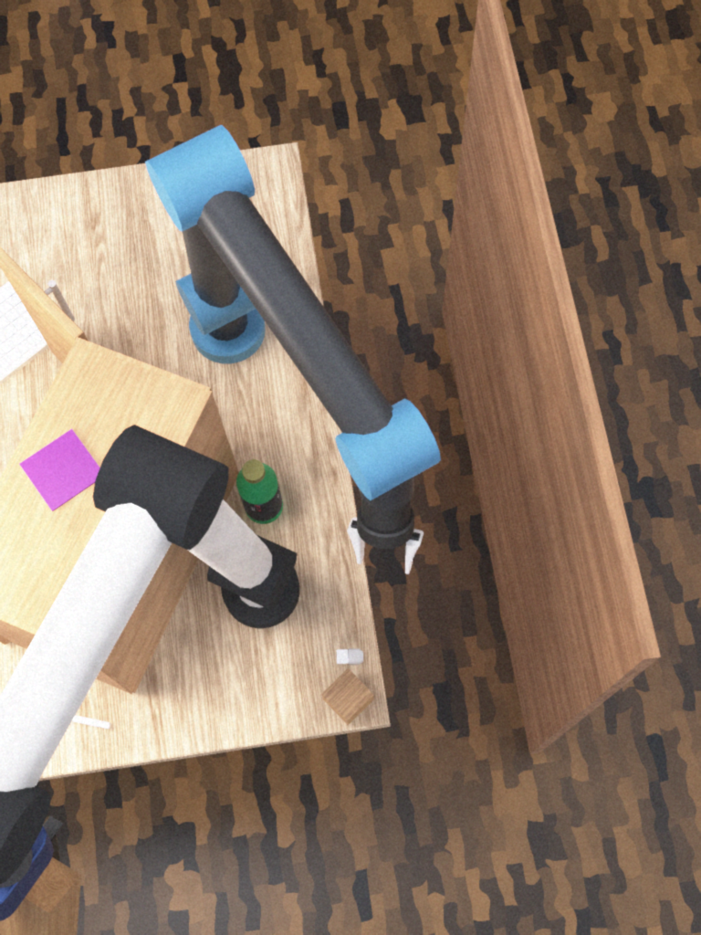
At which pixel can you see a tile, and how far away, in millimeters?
(61, 469), 1375 millimeters

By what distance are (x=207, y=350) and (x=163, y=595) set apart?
1.309 feet

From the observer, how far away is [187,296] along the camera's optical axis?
161.2cm

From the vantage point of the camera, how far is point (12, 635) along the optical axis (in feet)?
4.868

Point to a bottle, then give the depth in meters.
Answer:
[259,492], 1.555 meters

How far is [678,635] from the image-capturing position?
2.307 metres

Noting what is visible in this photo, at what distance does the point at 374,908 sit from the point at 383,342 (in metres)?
1.180

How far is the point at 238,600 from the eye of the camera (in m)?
1.593

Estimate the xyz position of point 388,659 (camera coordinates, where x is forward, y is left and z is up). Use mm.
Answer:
(2303, -77, -388)

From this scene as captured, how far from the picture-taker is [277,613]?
5.201ft

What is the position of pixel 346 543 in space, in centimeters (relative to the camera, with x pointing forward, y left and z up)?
(165.4, 0.6, -11.1)

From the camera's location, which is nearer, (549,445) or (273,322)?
(273,322)

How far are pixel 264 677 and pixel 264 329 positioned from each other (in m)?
0.532

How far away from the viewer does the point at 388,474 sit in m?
1.328

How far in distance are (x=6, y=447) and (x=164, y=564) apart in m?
0.388

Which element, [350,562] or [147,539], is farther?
[350,562]

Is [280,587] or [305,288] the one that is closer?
[305,288]

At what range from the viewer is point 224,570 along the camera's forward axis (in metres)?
1.308

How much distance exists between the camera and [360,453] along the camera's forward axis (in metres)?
1.318
